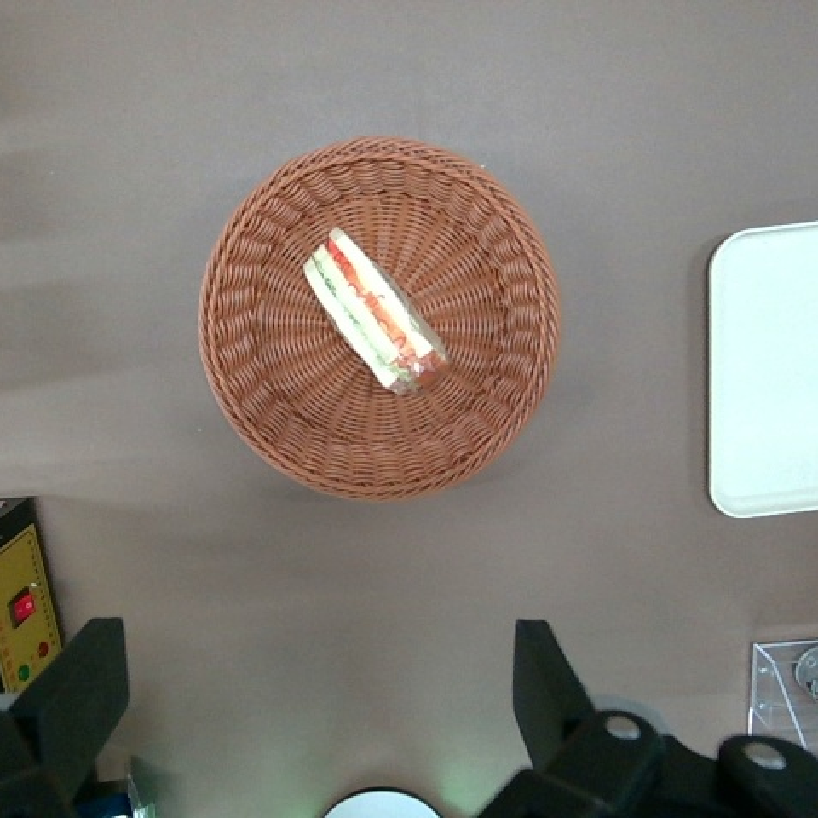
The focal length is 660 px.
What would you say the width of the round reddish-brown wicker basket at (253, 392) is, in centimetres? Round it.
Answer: 29 cm
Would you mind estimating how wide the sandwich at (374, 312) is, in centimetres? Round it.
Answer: 5 cm
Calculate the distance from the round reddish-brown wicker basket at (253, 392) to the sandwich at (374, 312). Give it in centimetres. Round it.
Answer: 15 cm
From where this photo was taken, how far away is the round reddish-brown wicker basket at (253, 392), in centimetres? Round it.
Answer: 58 cm
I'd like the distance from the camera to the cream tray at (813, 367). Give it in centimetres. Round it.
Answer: 59 cm
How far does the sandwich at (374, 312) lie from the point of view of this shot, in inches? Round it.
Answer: 19 in
